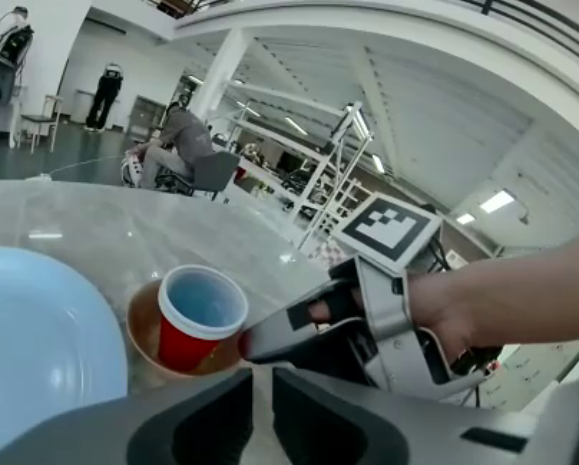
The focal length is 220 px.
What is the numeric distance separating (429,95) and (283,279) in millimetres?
2965

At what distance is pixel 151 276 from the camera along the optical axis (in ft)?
0.83

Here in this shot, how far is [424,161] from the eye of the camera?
3.86m

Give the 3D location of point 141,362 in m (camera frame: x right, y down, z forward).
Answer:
(-0.139, 0.121, 0.152)

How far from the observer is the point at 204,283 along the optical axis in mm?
172

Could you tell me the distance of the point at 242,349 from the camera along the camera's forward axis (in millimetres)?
172

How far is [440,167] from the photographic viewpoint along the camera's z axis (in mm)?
3602

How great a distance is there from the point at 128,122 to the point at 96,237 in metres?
5.71

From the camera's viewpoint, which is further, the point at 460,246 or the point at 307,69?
the point at 460,246

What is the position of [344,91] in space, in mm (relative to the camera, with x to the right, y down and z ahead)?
(949, -2356, 3341)

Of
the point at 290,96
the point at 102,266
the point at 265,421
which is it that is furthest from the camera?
the point at 290,96

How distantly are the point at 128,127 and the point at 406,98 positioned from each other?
548.2 centimetres

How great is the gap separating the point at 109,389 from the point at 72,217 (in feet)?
0.99

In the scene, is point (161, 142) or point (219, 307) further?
point (161, 142)

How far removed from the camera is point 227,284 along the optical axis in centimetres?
17.3

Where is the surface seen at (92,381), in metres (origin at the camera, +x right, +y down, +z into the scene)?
(-0.153, 0.113, 0.102)

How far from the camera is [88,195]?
12.49 inches

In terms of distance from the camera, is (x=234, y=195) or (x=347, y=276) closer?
(x=347, y=276)

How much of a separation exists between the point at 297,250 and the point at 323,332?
0.53m

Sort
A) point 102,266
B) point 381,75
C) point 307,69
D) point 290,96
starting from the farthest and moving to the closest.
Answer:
point 307,69 > point 381,75 > point 290,96 > point 102,266

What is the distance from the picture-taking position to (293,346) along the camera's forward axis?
15.0 centimetres

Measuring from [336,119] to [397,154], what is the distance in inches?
121.05

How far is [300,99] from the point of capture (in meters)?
1.91
